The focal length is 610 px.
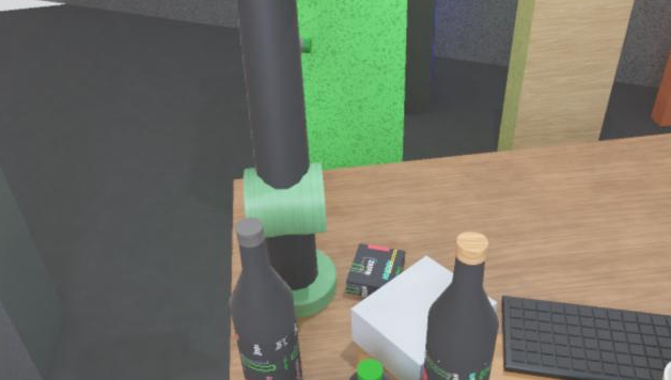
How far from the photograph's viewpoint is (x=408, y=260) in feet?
3.365

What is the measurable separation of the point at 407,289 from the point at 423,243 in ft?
0.620

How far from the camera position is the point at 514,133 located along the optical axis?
247.3cm

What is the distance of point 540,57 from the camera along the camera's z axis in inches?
89.70

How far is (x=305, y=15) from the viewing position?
1720 mm

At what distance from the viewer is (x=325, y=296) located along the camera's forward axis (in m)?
0.933

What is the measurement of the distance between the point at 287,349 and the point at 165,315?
151.4 cm

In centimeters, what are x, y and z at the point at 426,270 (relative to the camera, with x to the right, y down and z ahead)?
(13.3, 11.8, 91.0)

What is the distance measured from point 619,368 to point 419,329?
0.263 meters

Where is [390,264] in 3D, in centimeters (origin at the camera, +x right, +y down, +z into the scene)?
(8.7, 11.8, 98.1)

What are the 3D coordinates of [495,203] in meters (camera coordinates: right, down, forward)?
(0.289, 0.024, 1.136)

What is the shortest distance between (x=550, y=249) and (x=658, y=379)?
270mm

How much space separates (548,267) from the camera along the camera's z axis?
1004 millimetres

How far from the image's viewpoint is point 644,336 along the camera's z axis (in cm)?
87.0

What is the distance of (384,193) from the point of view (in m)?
1.171

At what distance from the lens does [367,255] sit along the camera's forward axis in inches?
39.28
